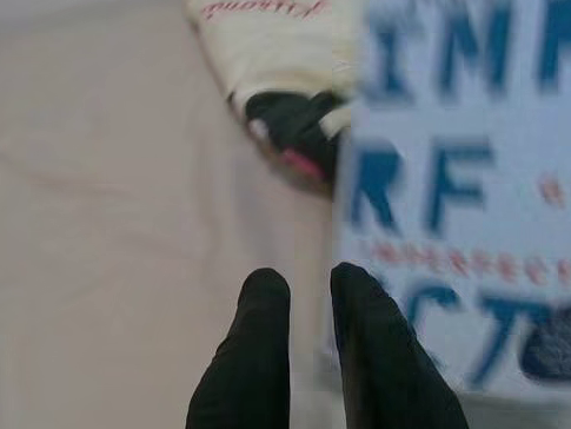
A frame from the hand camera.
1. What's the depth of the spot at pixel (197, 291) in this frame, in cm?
The depth is 35.2 centimeters.
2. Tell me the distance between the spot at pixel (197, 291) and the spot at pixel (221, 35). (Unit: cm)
My estimate is 31.1 centimeters.
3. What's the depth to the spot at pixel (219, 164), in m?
Estimated at 0.447 meters.
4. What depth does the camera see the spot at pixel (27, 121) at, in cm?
I'd say 54.1 centimeters.
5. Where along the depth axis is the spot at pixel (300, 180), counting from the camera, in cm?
Around 42.0 centimeters.
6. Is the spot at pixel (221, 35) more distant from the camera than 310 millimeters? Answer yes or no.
yes
